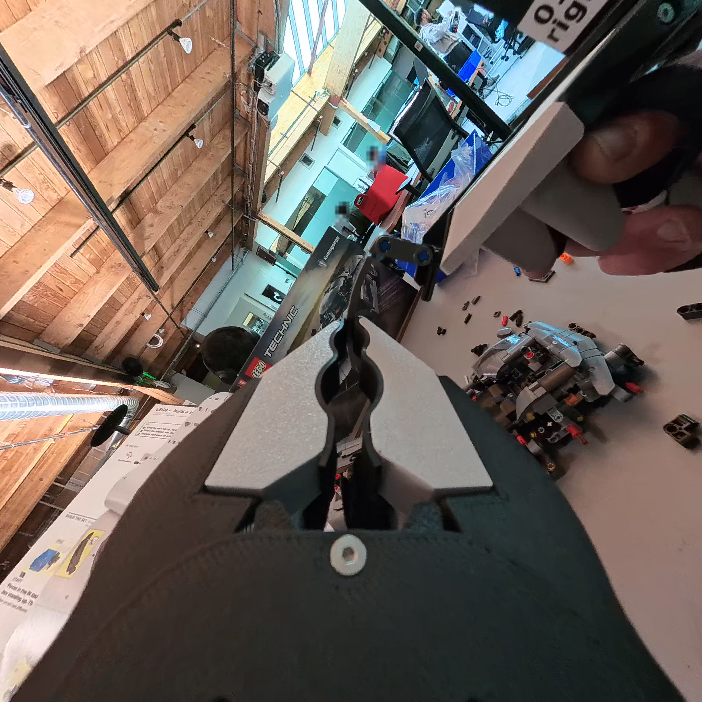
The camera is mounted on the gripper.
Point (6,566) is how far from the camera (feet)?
15.4
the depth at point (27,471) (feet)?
14.2
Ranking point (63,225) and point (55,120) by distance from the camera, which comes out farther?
point (63,225)
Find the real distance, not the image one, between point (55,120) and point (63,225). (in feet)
2.9
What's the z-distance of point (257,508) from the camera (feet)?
0.2
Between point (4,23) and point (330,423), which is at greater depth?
point (4,23)
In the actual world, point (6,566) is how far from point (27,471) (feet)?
6.1
